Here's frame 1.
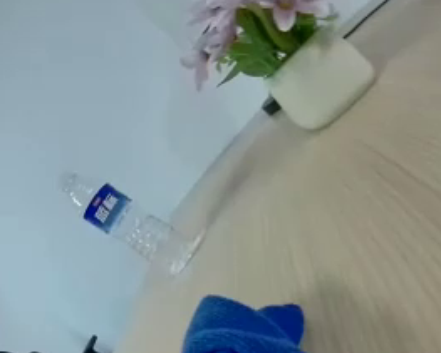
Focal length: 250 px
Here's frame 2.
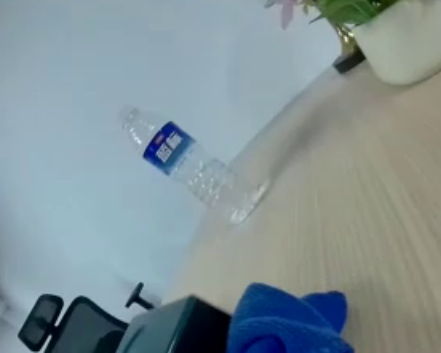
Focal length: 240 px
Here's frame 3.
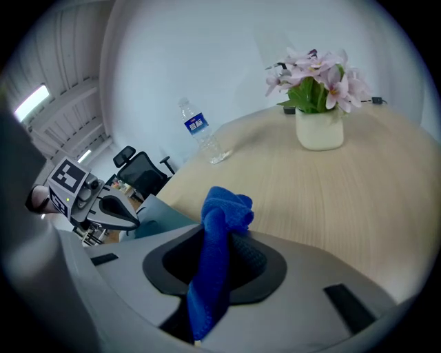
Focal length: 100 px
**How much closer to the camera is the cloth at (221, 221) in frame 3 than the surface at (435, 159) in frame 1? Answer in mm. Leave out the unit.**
26

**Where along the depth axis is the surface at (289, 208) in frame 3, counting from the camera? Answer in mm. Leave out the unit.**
133

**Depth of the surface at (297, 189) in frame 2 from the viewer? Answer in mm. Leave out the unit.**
261

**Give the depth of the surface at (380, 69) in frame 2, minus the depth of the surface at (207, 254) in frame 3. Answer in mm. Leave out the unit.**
168

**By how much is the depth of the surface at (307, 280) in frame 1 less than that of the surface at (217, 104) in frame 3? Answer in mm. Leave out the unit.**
590

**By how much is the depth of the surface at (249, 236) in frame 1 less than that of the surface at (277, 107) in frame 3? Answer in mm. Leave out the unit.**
269

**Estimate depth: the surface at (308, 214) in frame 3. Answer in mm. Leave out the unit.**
109

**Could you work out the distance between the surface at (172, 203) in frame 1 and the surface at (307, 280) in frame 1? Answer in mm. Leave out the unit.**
865

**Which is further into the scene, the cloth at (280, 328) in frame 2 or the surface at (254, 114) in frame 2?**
surface at (254, 114) in frame 2

